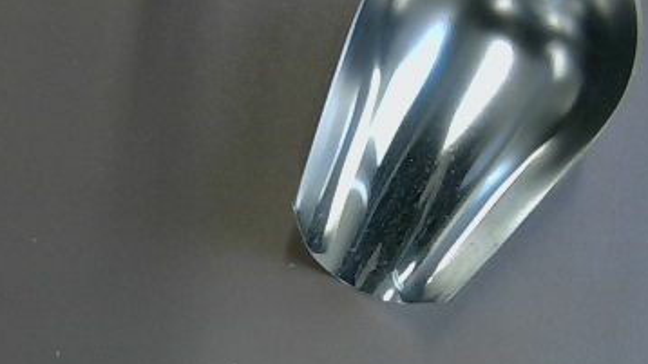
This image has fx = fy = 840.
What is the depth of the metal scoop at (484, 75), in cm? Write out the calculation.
Physical size ≈ 9.6 cm
Edge pixels: (353, 22), (603, 123)
Size in pixels = √((603 − 353)² + (123 − 22)²) = 270 px
Depth = focal length × physical size ÷ size in pixels = 840 × 9.6 ÷ 270 = 29.9 cm
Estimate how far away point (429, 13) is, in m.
0.300
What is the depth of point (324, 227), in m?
0.310
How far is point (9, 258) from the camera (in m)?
0.320
